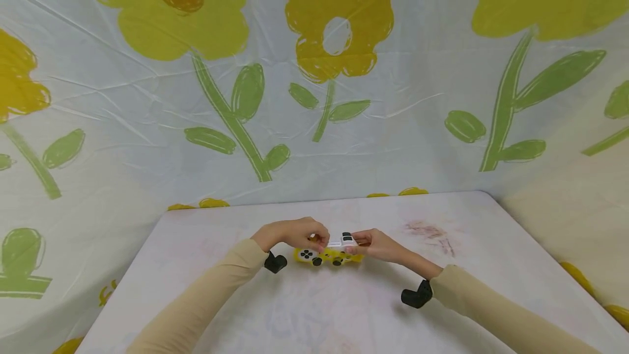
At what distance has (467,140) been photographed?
57.5cm

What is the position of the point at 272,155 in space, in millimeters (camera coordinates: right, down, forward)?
(-90, -60, 600)

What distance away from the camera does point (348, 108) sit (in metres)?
0.52

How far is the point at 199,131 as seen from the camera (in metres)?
0.55

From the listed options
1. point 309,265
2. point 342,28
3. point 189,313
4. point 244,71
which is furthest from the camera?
point 309,265

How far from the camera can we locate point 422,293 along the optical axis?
393 millimetres

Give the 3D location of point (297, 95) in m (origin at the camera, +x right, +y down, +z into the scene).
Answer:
(-0.021, -0.186, 0.489)

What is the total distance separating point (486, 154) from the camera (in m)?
0.60

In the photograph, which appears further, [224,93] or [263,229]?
[224,93]

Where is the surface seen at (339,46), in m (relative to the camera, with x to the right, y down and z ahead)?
(0.061, -0.262, 0.425)

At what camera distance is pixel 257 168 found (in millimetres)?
632

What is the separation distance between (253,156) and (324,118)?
0.22 meters

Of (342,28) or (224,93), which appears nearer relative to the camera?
(342,28)

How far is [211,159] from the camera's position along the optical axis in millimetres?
615

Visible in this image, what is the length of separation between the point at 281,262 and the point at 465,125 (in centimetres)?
54.2

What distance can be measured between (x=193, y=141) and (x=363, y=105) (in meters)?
0.42

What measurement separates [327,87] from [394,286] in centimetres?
48.4

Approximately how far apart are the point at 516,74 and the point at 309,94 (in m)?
0.42

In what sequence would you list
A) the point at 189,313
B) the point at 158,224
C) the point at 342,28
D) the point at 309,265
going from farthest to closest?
1. the point at 158,224
2. the point at 309,265
3. the point at 342,28
4. the point at 189,313

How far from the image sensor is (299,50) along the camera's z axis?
0.43 metres

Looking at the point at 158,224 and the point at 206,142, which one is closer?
the point at 206,142

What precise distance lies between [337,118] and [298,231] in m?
0.29

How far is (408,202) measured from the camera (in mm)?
696
